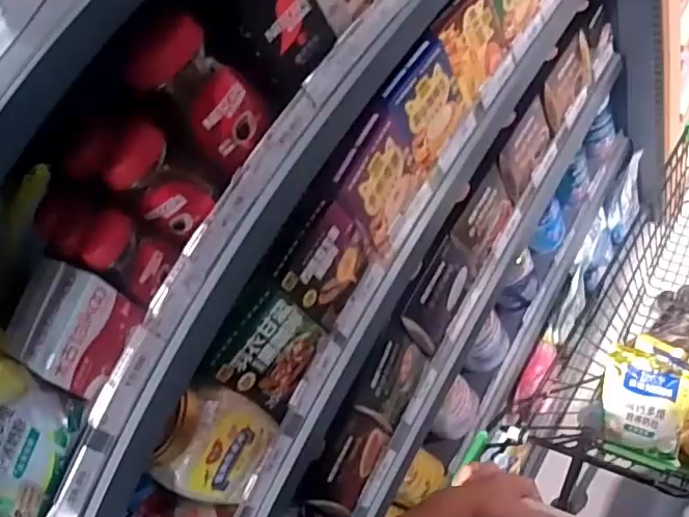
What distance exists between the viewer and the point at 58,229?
1.883 ft

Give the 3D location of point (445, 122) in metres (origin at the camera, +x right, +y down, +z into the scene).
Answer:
(0.136, -0.193, 0.888)

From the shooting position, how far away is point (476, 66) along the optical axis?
2.984 ft

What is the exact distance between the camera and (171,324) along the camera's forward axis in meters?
0.60

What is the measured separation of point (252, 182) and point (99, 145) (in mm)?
158

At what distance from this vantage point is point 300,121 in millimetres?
647

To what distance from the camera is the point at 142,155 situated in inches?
21.27

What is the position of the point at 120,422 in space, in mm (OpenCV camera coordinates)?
(-220, 144, 574)

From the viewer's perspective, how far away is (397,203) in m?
0.85

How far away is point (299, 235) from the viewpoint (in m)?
0.73

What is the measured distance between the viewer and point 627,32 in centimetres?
126.1

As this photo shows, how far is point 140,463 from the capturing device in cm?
59.3

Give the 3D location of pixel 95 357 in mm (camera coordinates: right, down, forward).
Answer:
(-231, 80, 553)
